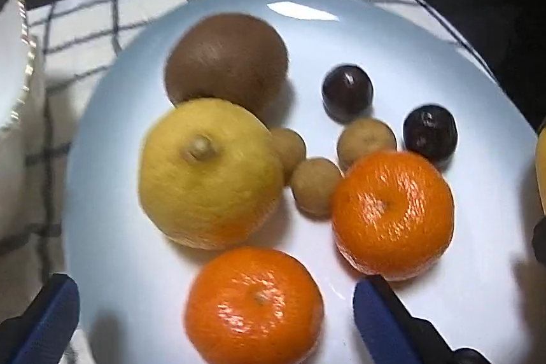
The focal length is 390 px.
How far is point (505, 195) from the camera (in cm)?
15.2
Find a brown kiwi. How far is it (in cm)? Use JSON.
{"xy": [226, 64], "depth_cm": 16.6}
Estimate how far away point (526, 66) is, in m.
0.394
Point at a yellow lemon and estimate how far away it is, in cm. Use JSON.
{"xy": [210, 174], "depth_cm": 11.8}
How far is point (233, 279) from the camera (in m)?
0.119
